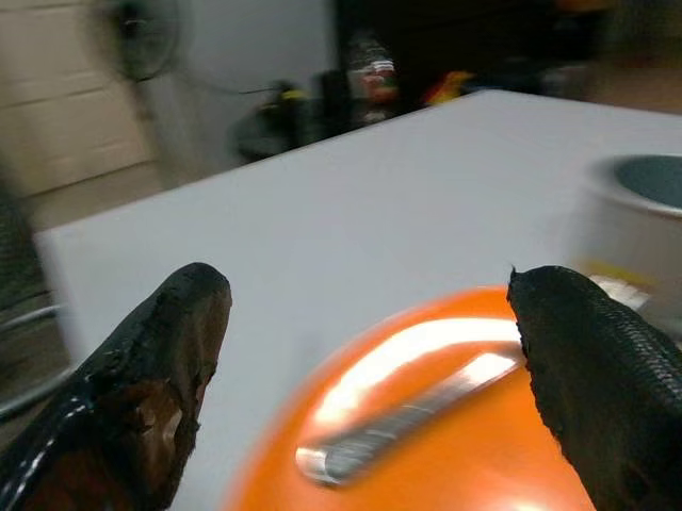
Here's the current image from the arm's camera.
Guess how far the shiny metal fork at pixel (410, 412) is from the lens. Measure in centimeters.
19.3 cm
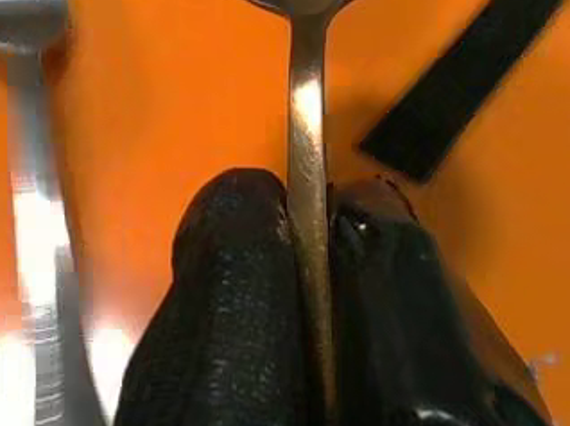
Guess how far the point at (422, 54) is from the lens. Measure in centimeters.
18.4 cm
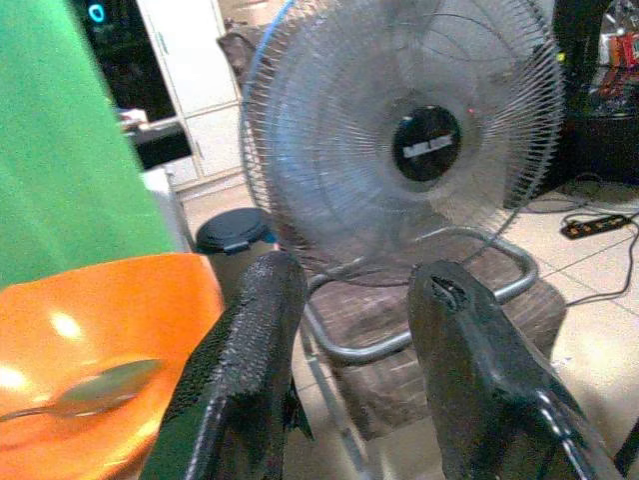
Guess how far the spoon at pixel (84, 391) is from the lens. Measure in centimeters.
24.1 cm
